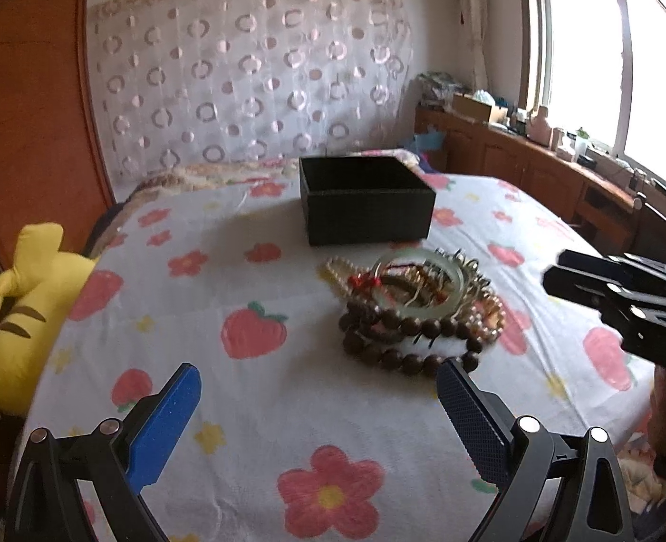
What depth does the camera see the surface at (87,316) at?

20.0 centimetres

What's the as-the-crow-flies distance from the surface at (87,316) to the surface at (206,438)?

18.0 centimetres

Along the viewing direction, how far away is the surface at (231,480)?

11.7 centimetres

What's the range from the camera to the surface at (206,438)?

13.6 centimetres

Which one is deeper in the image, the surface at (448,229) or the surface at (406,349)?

the surface at (448,229)

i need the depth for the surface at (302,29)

148.4 centimetres

